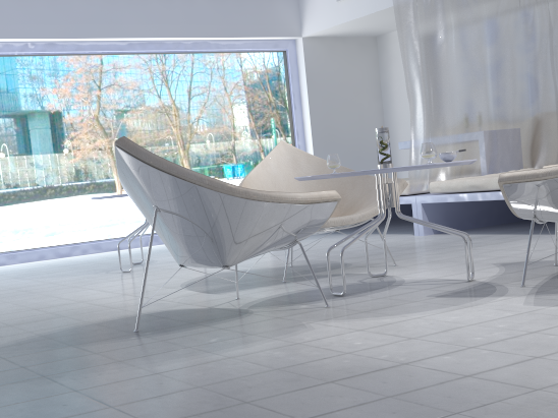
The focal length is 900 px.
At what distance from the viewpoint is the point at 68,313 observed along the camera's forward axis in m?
4.24

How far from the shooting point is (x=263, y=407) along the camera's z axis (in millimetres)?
2134

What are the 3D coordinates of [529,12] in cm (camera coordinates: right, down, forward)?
(204, -160, 746)

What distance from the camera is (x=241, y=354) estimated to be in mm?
2818

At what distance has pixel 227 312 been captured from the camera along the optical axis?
12.3 ft

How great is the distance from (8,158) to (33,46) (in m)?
1.88

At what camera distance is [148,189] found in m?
3.51

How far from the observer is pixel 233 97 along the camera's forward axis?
11.3 meters

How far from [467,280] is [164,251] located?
4282 mm

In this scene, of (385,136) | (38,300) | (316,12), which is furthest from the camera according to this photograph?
(316,12)

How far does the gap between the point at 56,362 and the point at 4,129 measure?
23.8 ft

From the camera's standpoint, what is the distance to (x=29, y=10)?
26.7 feet

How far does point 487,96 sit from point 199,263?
416 centimetres

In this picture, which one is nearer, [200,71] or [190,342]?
[190,342]

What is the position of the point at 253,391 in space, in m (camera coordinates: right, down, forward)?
(-0.07, 0.47, 2.31)

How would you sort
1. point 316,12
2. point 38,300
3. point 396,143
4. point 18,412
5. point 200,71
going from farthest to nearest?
point 200,71, point 396,143, point 316,12, point 38,300, point 18,412

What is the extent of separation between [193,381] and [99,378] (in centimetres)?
34

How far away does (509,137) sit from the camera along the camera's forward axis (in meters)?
7.37

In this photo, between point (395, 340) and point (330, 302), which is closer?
point (395, 340)

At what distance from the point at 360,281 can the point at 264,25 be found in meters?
5.54

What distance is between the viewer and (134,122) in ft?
34.6

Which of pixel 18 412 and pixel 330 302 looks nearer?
pixel 18 412

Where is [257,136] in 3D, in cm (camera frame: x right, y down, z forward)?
(-28, -91, 1141)
